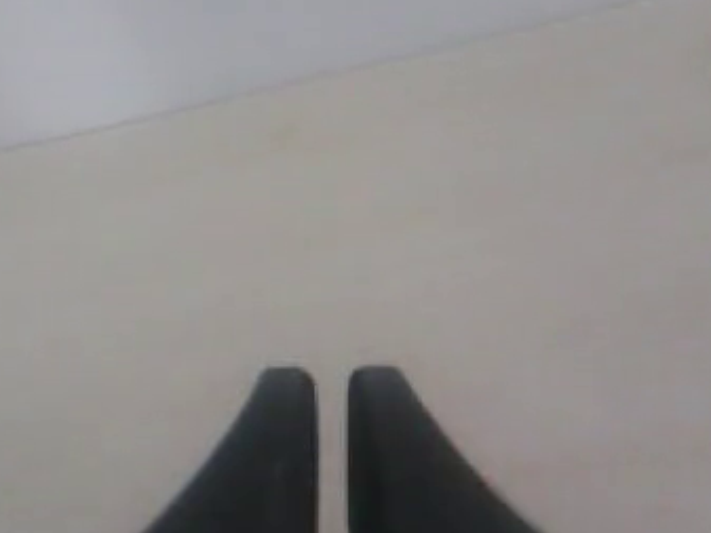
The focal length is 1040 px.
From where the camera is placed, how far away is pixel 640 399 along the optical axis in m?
0.382

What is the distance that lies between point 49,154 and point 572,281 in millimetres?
381

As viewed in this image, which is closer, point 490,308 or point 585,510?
point 585,510

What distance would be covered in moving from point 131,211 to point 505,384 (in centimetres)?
27.0

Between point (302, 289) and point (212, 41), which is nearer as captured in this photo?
point (302, 289)

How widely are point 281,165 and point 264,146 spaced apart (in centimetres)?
3.0

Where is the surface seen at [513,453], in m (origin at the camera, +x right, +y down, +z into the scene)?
(0.056, 0.066, 0.375)

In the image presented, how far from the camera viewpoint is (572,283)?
1.456 feet

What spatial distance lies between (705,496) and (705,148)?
0.710 feet

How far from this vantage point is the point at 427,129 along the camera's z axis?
0.586 m

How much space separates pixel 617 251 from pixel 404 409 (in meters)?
0.368

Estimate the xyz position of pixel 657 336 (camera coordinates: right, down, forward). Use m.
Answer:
(0.116, 0.026, 0.406)

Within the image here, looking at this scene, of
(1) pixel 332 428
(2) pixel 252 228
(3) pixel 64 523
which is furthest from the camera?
(2) pixel 252 228

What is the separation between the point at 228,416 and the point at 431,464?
0.341m

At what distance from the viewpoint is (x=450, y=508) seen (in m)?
0.084

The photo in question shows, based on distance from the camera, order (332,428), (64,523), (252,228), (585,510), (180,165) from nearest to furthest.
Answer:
(332,428)
(585,510)
(64,523)
(252,228)
(180,165)

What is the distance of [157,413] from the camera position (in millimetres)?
437

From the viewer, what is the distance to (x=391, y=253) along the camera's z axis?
1.618ft

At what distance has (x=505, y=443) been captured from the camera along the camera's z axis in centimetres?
37.9

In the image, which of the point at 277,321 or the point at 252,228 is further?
the point at 252,228

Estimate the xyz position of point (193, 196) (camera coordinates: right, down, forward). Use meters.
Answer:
(-0.092, -0.039, 0.582)

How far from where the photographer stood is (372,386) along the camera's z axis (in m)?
0.115

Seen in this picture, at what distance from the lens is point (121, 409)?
44.5 cm
